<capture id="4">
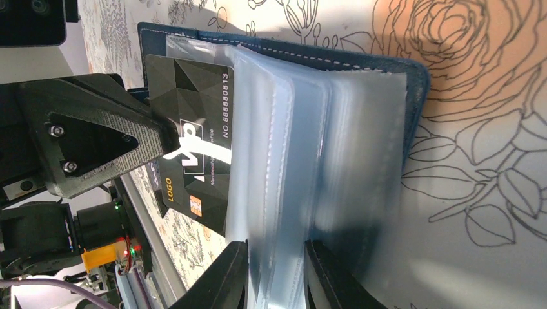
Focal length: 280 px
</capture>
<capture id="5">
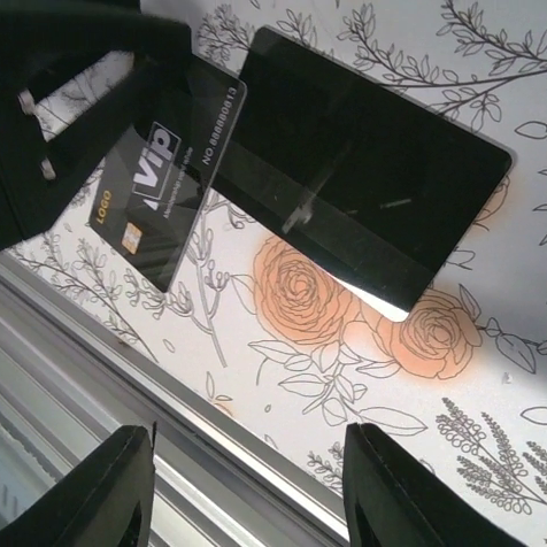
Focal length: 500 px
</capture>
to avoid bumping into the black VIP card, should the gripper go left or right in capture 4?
Right
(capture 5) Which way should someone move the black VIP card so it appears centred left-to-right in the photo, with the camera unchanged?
Right
